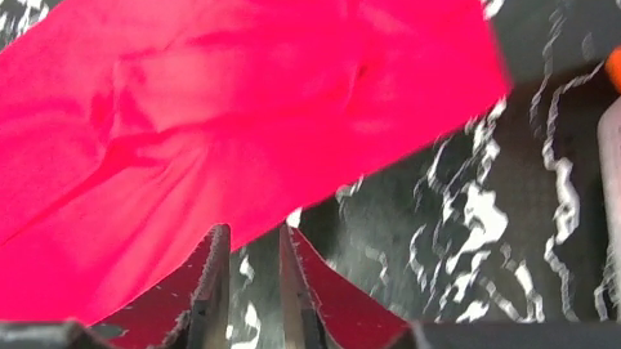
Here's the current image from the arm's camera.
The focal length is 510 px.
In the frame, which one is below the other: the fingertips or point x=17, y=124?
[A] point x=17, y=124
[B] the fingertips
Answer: [B] the fingertips
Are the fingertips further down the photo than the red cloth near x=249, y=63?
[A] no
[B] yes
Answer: [B] yes
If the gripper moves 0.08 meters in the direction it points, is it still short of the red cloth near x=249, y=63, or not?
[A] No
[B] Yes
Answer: [B] Yes
